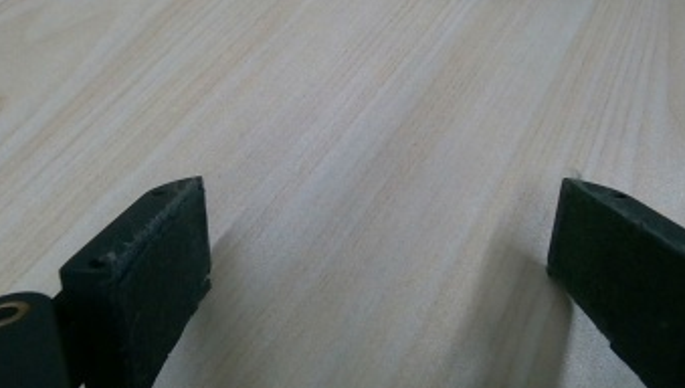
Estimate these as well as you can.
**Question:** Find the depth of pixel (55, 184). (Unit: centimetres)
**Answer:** About 11.3 cm.

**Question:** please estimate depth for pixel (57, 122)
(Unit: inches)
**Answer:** About 4.8 in.

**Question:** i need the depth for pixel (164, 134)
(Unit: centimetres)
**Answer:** About 12.0 cm.

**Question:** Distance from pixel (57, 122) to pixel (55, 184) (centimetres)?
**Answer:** About 2.0 cm.

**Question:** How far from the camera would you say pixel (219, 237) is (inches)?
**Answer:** About 4.2 in.

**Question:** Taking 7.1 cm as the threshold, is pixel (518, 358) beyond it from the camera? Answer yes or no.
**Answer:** Yes.

